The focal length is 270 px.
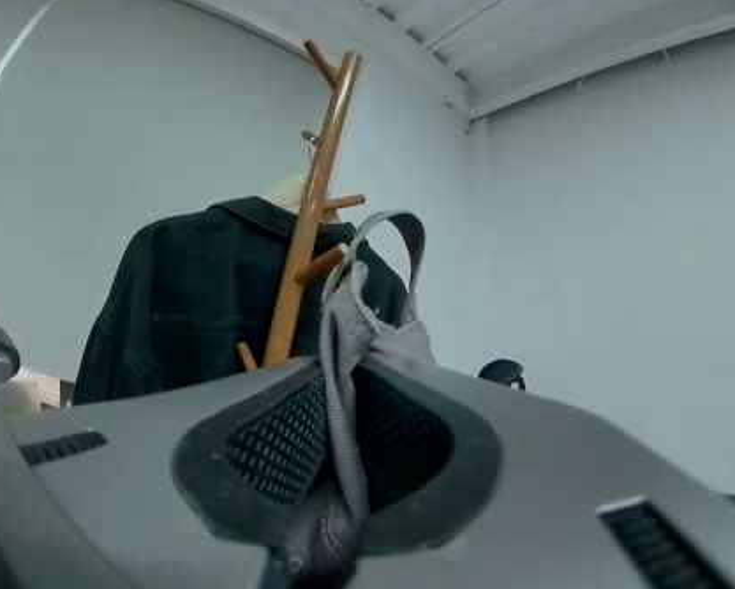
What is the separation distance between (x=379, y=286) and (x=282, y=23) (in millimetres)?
1696

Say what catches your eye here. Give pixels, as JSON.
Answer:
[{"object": "cap", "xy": [371, 335]}]

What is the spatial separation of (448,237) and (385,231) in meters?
0.574

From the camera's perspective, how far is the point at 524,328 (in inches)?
59.52

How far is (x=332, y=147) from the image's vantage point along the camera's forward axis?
36.3 centimetres

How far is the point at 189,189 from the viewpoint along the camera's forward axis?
103.3 cm

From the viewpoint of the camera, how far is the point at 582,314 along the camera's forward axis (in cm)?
125.4

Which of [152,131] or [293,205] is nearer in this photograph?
[293,205]

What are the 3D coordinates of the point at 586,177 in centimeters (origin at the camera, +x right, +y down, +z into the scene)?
(128.6, -59.5, 121.3)

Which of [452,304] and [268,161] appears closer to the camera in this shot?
[268,161]

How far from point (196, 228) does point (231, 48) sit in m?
1.510

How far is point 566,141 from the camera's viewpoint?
1.279 meters

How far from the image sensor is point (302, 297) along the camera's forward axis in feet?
1.222

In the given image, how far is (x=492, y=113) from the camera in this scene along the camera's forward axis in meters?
1.683

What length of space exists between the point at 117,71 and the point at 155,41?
27.4 cm

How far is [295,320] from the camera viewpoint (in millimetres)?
364

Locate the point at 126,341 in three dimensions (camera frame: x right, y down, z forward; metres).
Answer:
(-0.294, 0.075, 0.263)
